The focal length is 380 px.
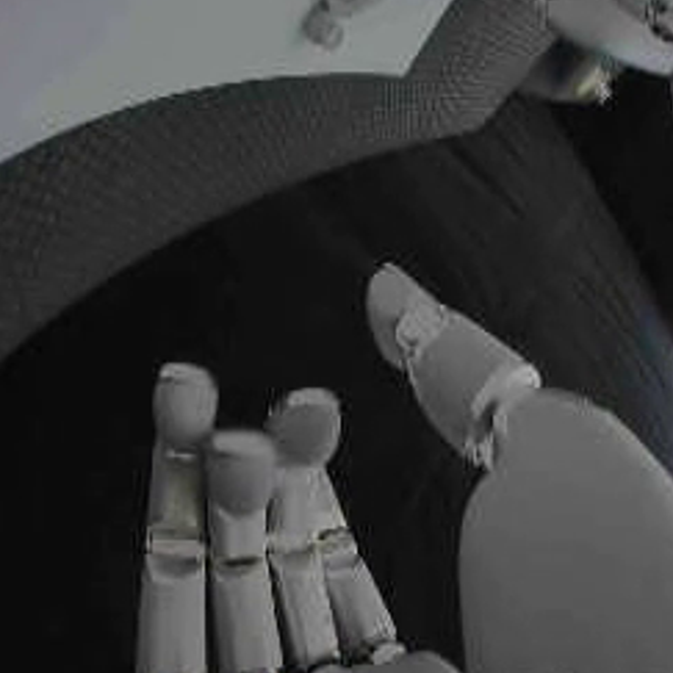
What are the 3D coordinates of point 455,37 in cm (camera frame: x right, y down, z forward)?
(11.7, -27.5, 36.8)

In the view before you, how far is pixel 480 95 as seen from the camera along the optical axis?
583 millimetres

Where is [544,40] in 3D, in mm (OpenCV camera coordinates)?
(328, -435, 527)

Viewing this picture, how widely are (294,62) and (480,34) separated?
0.282m

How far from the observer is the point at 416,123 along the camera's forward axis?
1.678ft

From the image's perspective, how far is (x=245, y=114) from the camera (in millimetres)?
257

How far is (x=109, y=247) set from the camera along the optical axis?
9.51 inches

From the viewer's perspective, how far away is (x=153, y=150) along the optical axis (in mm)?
215

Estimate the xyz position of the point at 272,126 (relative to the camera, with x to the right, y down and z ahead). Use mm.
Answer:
(-54, -136, 292)

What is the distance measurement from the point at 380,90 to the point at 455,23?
0.100 meters

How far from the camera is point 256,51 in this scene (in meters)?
0.215

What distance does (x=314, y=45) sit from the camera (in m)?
0.246

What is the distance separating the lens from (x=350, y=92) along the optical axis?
1.089ft

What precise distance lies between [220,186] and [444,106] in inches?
15.05

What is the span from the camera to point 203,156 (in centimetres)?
25.8
